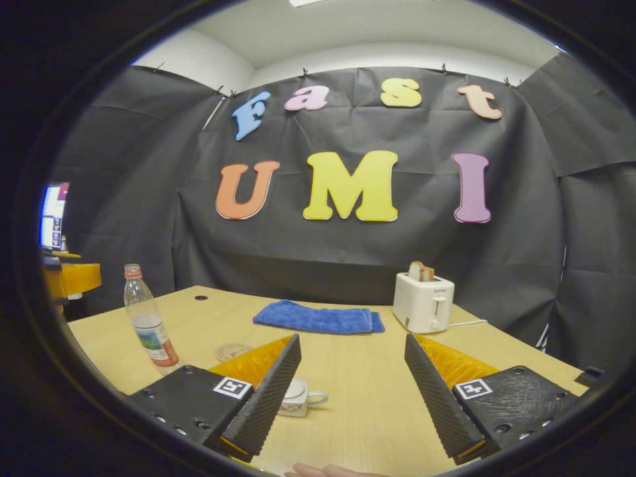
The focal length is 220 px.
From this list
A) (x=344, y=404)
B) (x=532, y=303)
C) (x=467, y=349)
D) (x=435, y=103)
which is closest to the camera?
(x=344, y=404)

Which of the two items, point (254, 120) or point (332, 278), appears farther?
point (254, 120)

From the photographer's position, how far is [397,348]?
44.0 cm

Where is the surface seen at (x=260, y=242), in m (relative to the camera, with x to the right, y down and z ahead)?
(-0.247, 0.016, 0.909)

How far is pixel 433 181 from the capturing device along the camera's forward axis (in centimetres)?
71.5

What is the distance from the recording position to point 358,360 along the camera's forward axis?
1.297 feet

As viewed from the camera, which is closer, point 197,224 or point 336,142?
point 336,142

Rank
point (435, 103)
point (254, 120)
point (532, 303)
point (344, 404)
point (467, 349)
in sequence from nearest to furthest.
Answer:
point (344, 404) → point (467, 349) → point (532, 303) → point (435, 103) → point (254, 120)

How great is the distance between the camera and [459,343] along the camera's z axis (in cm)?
41.9

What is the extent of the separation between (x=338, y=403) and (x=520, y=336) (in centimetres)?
87.2

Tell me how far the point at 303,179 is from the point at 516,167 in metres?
0.913

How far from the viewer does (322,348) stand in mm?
455

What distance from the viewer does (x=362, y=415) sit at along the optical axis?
21.1 centimetres

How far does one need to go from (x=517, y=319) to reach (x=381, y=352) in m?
0.653

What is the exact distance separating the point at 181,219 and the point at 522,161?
5.494ft

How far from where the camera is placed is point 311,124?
899mm

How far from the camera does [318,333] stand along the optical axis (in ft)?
1.794

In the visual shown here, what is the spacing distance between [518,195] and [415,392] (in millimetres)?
869

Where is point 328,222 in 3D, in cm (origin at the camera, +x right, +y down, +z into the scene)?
(3.9, -7.3, 84.5)

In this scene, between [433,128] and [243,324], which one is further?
[433,128]

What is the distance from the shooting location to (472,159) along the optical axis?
2.142 ft

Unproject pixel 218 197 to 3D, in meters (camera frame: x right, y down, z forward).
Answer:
(-0.491, -0.238, 0.984)

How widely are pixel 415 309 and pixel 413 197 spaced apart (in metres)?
0.470
